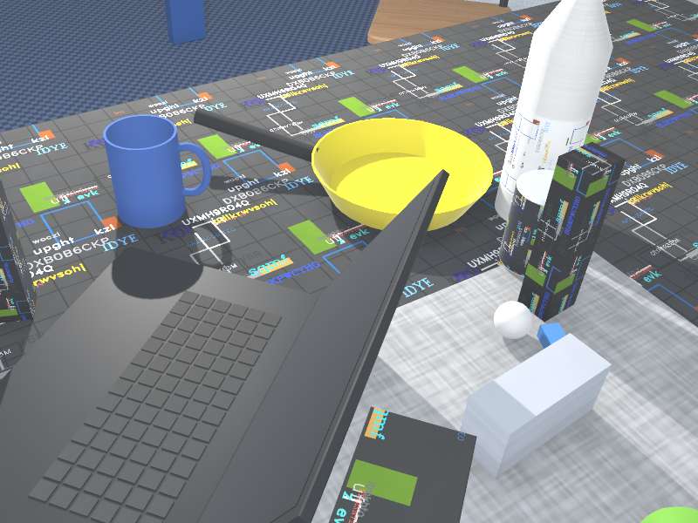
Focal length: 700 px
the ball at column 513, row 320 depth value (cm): 71.6
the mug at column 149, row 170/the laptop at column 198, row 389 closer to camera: laptop
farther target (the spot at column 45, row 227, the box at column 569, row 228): spot at column 45, row 227
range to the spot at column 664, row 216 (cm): 93.8
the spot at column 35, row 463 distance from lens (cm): 58.3
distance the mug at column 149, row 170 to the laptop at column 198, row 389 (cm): 28.7
